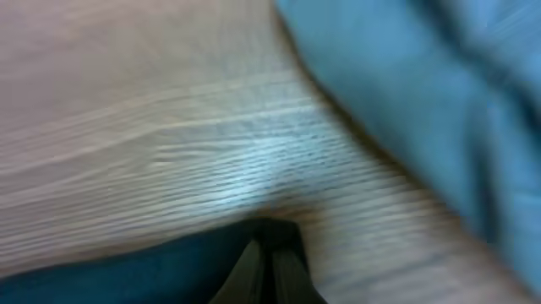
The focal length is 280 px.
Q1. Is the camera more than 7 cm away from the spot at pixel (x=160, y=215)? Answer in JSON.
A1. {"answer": true}

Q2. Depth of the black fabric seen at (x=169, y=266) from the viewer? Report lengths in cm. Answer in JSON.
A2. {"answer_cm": 15.4}

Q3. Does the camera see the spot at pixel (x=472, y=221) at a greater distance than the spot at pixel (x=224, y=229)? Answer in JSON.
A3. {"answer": false}

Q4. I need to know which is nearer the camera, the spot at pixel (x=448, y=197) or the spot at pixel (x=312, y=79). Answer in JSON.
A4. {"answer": "spot at pixel (x=448, y=197)"}

